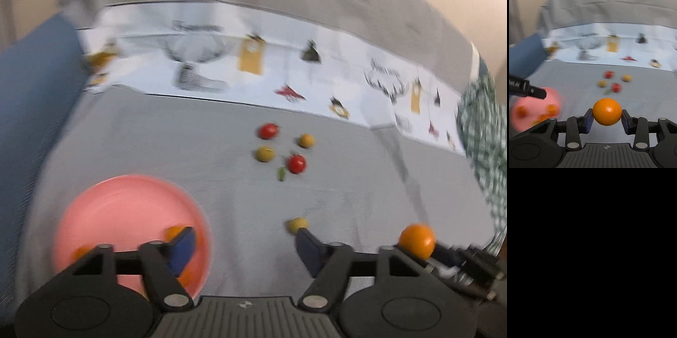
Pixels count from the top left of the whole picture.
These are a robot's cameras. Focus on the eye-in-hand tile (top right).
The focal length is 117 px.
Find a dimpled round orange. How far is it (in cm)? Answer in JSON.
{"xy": [607, 111], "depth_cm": 12.3}
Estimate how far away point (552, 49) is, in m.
0.650
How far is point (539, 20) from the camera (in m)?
0.608
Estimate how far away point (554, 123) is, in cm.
8.2
